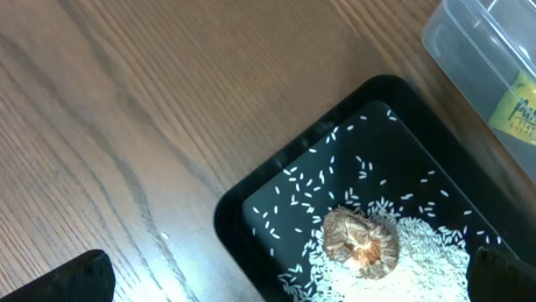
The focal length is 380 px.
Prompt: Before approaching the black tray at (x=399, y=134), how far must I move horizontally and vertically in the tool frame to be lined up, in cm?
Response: right: 9.4 centimeters and down: 7.3 centimeters

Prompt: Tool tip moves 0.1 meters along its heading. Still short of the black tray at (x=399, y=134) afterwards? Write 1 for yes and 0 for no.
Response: 1

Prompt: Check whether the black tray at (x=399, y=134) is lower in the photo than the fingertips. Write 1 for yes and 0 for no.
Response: 0

